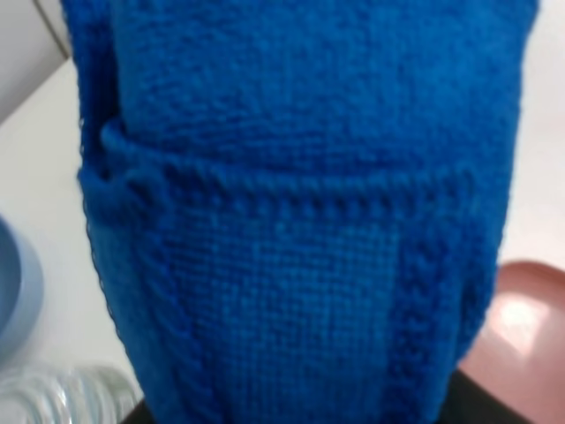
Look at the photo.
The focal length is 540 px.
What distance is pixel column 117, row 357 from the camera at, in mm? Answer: Pixel column 117, row 357 sits about 363 mm away.
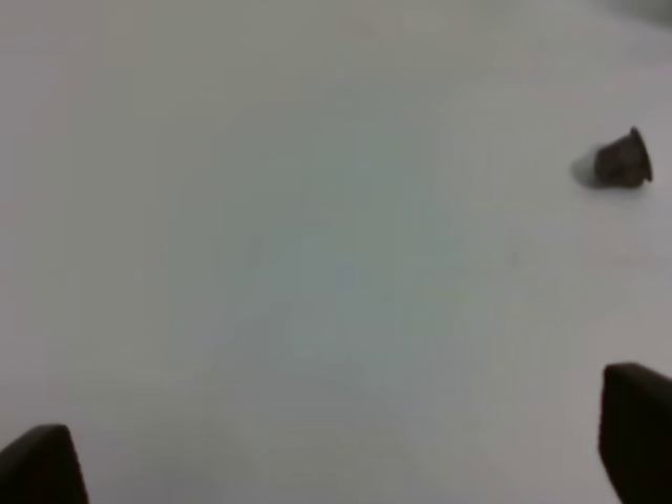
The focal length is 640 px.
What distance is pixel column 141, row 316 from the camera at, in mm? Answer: Pixel column 141, row 316 sits about 402 mm away.
